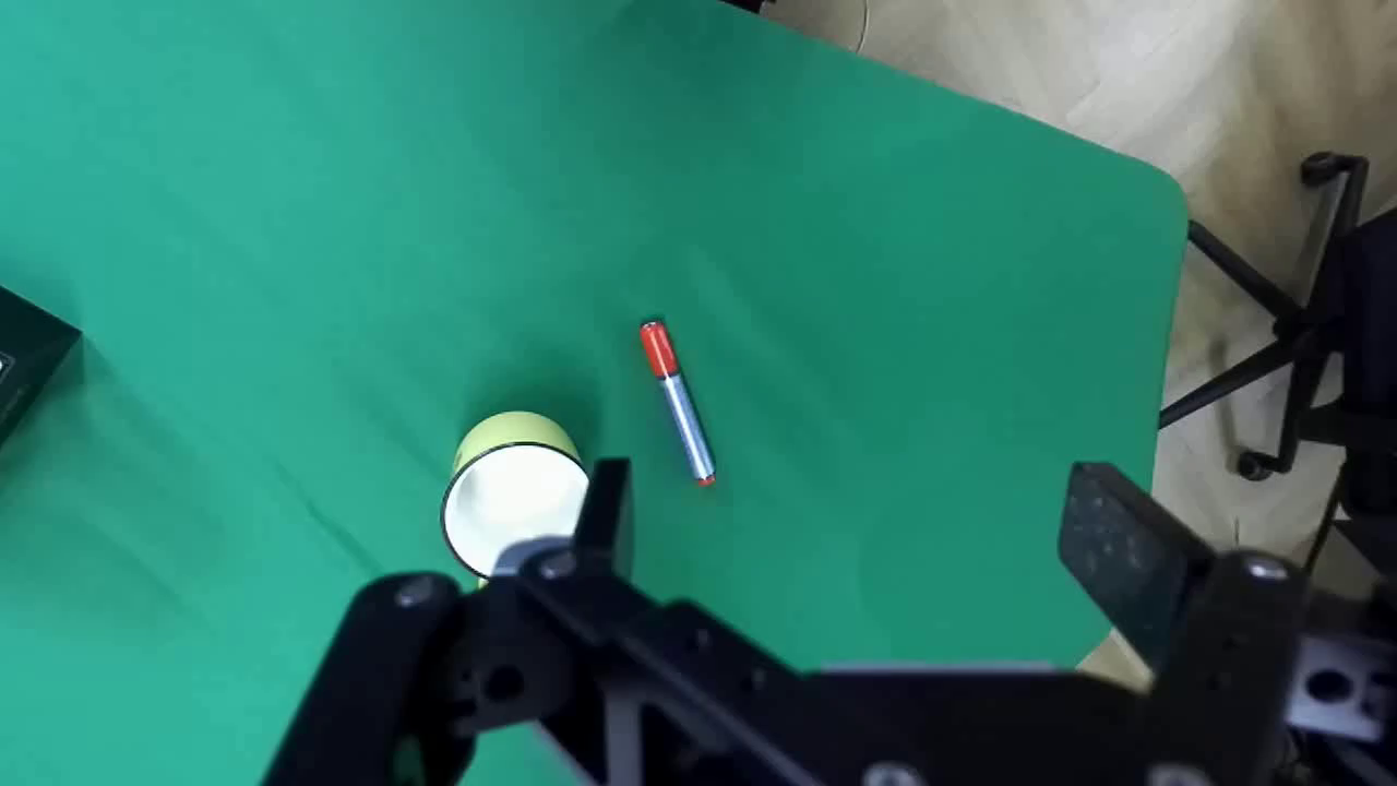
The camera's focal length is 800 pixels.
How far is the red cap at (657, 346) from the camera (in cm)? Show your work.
Physical size ≈ 4.0 cm
Edges: (649, 322), (668, 376)
Size in pixels = √((668 - 649)² + (376 - 322)²) = 57 px
Depth = focal length × physical size / size in pixels = 800 × 4.0 / 57 = 56.1 cm
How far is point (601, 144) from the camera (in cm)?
52.5
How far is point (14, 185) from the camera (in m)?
0.448
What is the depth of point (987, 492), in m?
0.689
